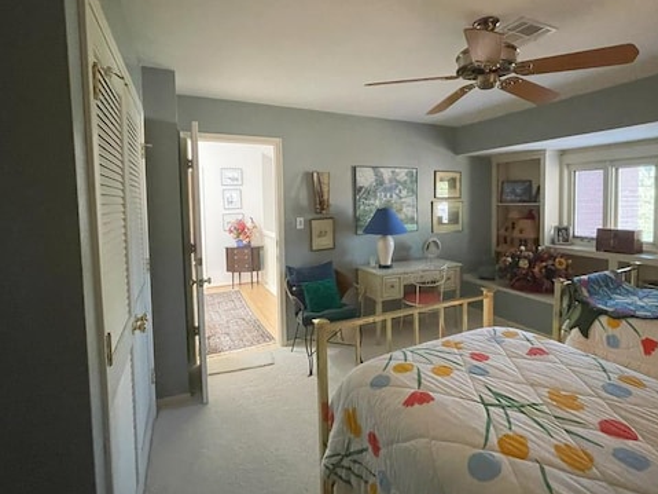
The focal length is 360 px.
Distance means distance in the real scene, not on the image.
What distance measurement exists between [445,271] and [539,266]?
103 cm

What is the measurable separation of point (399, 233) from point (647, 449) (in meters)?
2.75

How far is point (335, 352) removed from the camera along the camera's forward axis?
11.9 feet

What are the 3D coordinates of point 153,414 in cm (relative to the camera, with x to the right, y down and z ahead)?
(-113, 109, 266)

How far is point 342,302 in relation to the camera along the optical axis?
382cm

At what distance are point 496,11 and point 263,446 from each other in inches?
108

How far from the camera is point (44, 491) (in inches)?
41.9

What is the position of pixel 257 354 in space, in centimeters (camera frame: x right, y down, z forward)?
(-65, 102, 372)

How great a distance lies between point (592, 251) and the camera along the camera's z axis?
11.5ft

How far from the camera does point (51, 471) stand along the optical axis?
1.06 meters

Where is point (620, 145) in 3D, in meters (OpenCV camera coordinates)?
(2.99, -1.04, 3.29)

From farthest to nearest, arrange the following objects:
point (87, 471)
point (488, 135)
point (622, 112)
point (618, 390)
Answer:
point (488, 135), point (622, 112), point (618, 390), point (87, 471)

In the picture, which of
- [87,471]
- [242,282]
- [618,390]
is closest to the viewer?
[87,471]

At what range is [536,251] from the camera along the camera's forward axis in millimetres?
3989

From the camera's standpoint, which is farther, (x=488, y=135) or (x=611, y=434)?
(x=488, y=135)

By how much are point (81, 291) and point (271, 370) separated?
8.31 ft

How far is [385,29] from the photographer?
1.88 m

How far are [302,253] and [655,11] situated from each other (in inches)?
126

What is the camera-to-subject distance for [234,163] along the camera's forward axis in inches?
256

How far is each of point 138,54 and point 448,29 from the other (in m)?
1.91

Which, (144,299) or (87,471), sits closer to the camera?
(87,471)

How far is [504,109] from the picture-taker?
3431 mm

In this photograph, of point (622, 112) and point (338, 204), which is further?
point (338, 204)
